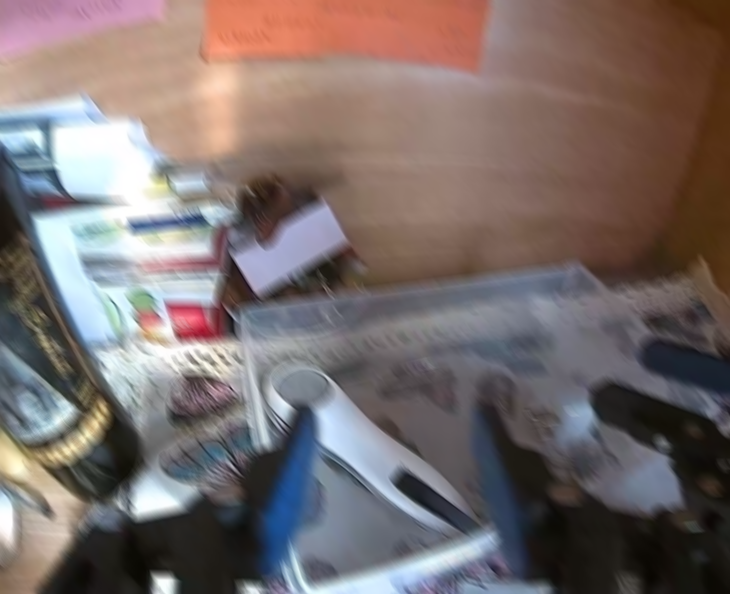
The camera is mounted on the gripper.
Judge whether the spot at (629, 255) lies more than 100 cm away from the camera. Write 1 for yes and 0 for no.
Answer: 0
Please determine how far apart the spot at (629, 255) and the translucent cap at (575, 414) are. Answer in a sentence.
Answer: The distance of the spot at (629, 255) from the translucent cap at (575, 414) is about 32.3 cm.
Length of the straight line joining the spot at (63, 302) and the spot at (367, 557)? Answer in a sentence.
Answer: Measured point to point, the spot at (63, 302) and the spot at (367, 557) are 19.9 cm apart.
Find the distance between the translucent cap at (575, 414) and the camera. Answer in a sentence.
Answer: The translucent cap at (575, 414) appears at a camera distance of 22.1 cm.
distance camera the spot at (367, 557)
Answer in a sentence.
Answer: From the lens, the spot at (367, 557) is about 18.2 cm away.
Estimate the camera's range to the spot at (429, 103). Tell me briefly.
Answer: The spot at (429, 103) sits 29.1 cm from the camera.
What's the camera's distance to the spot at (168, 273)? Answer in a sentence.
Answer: As far as I can tell, the spot at (168, 273) is 20.9 cm from the camera.
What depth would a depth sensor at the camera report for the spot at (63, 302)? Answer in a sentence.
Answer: From the lens, the spot at (63, 302) is about 16.2 cm away.
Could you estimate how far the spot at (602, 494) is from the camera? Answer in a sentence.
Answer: Looking through the camera, the spot at (602, 494) is about 21.0 cm away.
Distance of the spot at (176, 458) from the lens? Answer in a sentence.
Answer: The spot at (176, 458) appears at a camera distance of 21.0 cm.
